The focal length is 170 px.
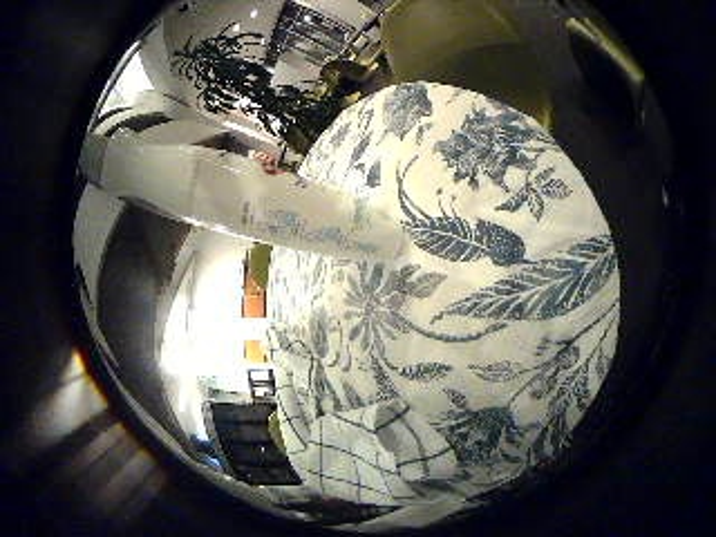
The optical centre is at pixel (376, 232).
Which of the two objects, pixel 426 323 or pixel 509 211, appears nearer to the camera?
pixel 509 211

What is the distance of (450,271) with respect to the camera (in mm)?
110

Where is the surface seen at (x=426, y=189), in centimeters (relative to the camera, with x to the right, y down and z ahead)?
(4.0, -3.1, 14.1)

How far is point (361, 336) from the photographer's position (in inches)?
6.21

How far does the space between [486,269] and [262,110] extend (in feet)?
6.55

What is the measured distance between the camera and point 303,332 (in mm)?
271

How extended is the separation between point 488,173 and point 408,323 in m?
0.13

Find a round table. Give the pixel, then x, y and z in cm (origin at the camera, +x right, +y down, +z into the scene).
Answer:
(504, 280), at (7.4, 3.3, 8.2)

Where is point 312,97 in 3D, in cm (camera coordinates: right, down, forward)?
(-63.4, -119.9, 126.7)

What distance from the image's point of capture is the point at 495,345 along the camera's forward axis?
0.241 ft

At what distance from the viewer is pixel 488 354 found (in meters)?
0.07

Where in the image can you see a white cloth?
(359, 459)

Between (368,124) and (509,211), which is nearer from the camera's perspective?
(509,211)

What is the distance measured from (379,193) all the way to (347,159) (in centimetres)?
12.3

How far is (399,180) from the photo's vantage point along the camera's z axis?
6.59 inches

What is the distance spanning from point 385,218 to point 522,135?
0.402 feet

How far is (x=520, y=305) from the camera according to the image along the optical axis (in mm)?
71

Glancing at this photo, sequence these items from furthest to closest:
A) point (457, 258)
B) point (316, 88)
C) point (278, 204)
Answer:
point (316, 88) → point (457, 258) → point (278, 204)

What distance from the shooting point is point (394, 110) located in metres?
0.20
